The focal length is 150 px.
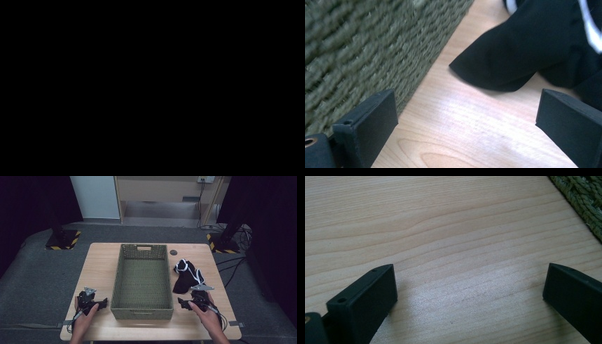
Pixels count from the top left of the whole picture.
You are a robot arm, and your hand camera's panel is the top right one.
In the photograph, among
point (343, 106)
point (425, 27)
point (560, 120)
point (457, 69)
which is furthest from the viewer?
point (457, 69)

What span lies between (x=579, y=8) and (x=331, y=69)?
0.630ft

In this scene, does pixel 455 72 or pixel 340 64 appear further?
pixel 455 72

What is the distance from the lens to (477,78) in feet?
0.536

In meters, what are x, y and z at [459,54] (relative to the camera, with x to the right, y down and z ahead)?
(0.008, -0.038, 0.193)

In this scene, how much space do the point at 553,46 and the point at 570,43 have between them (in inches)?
0.50

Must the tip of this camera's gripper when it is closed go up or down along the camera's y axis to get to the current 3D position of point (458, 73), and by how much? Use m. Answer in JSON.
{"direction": "up", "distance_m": 0.020}

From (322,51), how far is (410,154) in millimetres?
109

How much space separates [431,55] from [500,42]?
0.254ft

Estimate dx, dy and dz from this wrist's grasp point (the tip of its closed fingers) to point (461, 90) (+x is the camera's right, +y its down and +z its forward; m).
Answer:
(0.000, -0.002, 0.057)

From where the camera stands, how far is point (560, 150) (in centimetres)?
13.4

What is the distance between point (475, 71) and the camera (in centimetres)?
16.2

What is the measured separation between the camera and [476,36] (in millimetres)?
205

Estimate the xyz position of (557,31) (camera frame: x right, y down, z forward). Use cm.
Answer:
(8.6, -4.4, 12.4)

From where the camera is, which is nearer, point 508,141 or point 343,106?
point 343,106

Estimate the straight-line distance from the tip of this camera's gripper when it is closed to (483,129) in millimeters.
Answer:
55

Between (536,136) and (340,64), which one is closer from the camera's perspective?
(340,64)

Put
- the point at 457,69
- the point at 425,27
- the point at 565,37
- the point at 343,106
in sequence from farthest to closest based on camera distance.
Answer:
the point at 457,69, the point at 425,27, the point at 565,37, the point at 343,106

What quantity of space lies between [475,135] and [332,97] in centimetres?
11.6

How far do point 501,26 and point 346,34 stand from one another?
0.428 ft

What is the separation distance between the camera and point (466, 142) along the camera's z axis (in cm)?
14.4

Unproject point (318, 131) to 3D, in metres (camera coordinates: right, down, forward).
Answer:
(-0.079, 0.028, 0.089)

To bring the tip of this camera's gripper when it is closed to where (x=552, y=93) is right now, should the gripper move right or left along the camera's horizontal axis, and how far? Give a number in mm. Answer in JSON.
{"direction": "right", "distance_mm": 45}

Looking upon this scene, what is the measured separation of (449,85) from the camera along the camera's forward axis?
0.174 m

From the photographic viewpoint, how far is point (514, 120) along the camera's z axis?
0.490 ft

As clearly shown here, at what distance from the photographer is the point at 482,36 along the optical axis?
6.66 inches

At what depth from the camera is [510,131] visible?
145 mm
